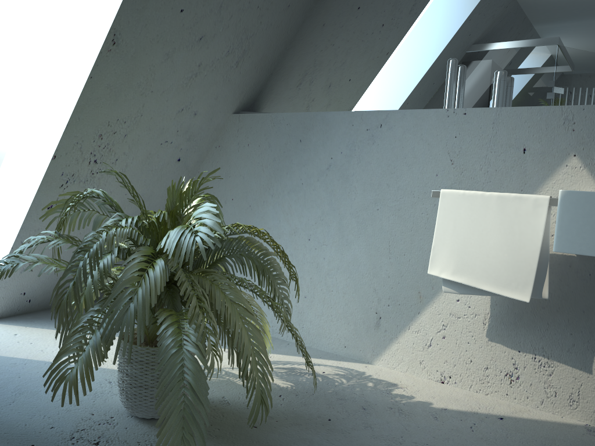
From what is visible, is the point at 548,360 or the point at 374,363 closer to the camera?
the point at 548,360

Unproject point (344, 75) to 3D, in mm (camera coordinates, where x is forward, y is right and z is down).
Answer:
(2680, 246, -769)

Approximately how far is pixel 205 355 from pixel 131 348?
0.20 metres

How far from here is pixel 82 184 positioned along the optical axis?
8.50 ft

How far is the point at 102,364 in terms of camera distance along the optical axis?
90.1 inches

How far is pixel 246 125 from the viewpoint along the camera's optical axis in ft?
9.53

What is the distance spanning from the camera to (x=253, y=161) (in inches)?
114

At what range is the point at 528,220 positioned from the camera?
1909 millimetres

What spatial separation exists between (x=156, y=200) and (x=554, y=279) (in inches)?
84.6

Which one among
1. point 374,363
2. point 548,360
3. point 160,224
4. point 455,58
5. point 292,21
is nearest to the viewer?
point 160,224

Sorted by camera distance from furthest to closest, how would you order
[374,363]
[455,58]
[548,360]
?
[374,363] > [455,58] > [548,360]

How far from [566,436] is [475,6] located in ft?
5.94

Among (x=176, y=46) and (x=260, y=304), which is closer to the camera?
(x=176, y=46)

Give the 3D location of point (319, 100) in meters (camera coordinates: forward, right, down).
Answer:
(2.77, 0.12, -0.66)

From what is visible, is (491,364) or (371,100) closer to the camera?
(491,364)

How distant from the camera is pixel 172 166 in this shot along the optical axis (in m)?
2.94

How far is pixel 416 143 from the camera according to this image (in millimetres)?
2352

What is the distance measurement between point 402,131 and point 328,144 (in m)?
0.40

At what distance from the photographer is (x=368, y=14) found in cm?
259

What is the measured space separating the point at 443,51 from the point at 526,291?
1.16 metres

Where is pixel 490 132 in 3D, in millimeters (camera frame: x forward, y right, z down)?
(2169, 813, -383)

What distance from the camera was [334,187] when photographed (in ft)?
8.52

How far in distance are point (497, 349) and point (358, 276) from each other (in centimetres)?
71
